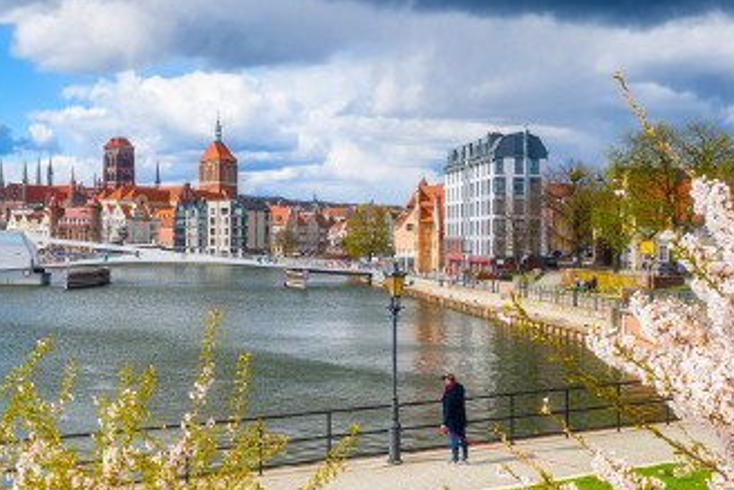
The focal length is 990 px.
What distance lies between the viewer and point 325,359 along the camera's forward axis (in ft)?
187

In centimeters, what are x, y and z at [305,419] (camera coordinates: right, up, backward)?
(-225, -641, -3610)

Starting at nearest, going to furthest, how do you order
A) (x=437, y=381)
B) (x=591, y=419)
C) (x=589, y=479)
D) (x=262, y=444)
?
(x=262, y=444)
(x=589, y=479)
(x=591, y=419)
(x=437, y=381)

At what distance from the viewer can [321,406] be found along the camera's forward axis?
40.8m

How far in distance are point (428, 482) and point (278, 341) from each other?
47957 mm

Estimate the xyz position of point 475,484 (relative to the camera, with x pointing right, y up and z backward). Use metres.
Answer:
(2.07, -4.59, -18.92)

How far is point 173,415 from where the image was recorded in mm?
37289

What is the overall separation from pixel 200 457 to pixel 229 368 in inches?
1843

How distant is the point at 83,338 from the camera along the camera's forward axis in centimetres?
6794

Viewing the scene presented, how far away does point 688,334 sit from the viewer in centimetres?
469

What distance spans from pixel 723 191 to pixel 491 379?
4369 centimetres

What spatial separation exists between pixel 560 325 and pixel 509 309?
56492mm

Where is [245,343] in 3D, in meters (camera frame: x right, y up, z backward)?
(-8.04, -6.53, -65.10)

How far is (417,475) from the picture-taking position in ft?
65.7

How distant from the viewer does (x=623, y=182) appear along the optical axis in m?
4.93

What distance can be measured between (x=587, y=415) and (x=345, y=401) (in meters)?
11.2

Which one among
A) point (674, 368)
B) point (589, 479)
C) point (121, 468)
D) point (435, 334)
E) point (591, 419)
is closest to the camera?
point (674, 368)

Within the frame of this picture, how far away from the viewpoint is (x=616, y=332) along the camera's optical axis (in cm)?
445

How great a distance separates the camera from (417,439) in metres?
29.0

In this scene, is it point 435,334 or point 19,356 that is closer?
point 19,356

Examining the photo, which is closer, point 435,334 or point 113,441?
point 113,441

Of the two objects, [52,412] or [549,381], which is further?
[549,381]

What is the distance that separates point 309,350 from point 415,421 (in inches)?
1057
